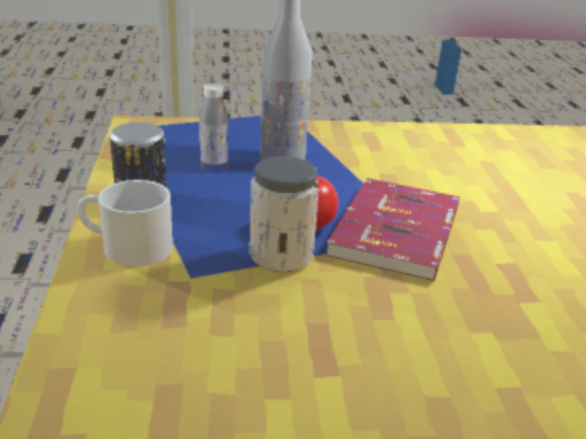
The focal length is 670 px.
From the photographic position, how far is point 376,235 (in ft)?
2.986

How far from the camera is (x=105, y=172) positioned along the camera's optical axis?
107.8cm

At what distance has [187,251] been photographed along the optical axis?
2.915ft

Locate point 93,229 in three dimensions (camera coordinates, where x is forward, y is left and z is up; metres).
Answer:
(0.885, 0.260, -0.013)

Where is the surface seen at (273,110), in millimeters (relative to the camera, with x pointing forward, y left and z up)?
(1069, 30, 170)

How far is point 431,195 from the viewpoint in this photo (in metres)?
1.024

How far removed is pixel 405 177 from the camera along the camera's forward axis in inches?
44.21

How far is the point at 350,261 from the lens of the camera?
888mm

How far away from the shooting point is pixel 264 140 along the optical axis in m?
1.107

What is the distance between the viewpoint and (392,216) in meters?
0.960

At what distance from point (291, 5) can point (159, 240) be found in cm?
40.9

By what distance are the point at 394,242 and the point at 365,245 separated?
0.136ft

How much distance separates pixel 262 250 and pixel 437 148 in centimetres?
52.2

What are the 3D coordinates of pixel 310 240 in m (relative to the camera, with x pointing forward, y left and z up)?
(0.852, -0.022, -0.026)

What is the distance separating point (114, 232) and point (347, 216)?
12.59 inches

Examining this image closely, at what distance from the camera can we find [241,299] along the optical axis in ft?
2.635

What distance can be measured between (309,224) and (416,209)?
21.8 centimetres
